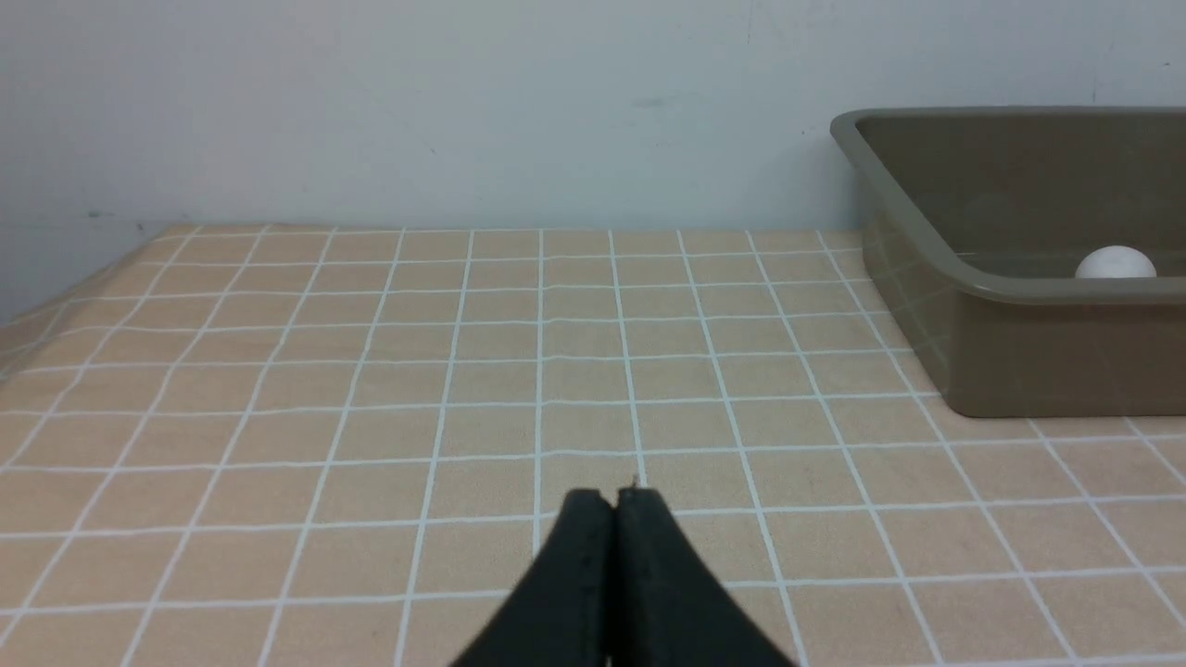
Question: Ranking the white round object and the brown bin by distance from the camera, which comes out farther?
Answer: The brown bin

